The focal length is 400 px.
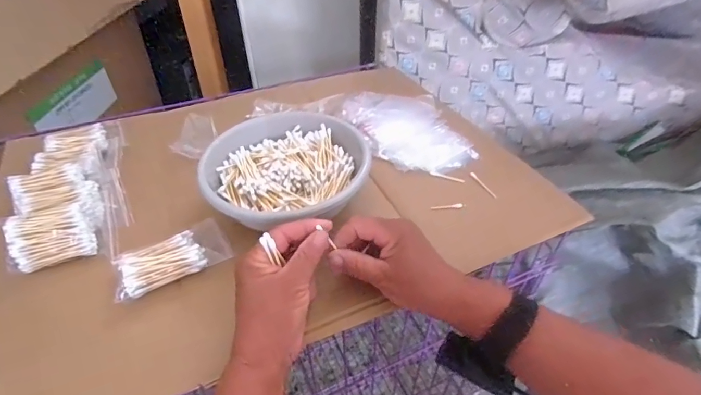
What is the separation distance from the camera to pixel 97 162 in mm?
514

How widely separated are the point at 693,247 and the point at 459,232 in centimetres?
51.7

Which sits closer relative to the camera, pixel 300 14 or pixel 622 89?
pixel 622 89

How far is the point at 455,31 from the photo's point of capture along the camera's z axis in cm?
76.5

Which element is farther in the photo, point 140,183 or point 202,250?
point 140,183

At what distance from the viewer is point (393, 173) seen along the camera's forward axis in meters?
0.527

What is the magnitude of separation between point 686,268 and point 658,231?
9.0 centimetres

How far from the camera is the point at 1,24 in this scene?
0.786 meters

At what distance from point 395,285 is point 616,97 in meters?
0.798

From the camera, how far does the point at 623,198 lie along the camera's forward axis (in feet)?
2.286

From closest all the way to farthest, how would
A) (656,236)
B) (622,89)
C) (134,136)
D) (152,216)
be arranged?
(152,216)
(134,136)
(656,236)
(622,89)

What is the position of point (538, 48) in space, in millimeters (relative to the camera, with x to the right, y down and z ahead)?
(374, -295, 788)

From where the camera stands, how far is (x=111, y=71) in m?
1.066

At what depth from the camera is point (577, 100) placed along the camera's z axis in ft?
2.845

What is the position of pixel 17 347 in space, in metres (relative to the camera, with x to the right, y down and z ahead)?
(-0.322, 0.145, 0.384)

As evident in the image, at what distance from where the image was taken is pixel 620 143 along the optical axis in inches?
36.34

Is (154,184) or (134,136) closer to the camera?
(154,184)

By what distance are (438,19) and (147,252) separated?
651 millimetres

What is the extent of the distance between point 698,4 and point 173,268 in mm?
1327

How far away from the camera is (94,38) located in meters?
0.974

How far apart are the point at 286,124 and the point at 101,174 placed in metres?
0.241

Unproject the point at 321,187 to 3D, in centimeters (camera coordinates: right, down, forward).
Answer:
(-3.5, -1.2, 46.8)

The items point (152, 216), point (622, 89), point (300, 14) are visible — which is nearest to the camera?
point (152, 216)
